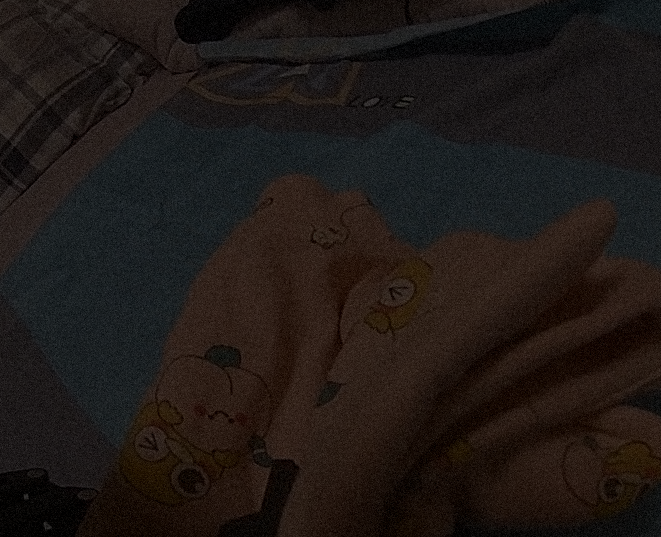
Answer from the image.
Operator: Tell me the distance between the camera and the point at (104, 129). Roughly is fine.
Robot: 679 millimetres
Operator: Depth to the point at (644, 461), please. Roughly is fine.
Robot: 90 millimetres
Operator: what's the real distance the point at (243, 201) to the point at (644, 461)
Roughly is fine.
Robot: 293 millimetres
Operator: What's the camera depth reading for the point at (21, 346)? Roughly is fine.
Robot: 338 millimetres
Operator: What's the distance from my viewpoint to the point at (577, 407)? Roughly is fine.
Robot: 92 millimetres
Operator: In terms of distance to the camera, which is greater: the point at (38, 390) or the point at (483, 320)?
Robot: The point at (38, 390)
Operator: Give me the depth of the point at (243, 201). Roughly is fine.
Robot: 342 millimetres
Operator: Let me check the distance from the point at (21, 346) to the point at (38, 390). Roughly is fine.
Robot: 69 millimetres
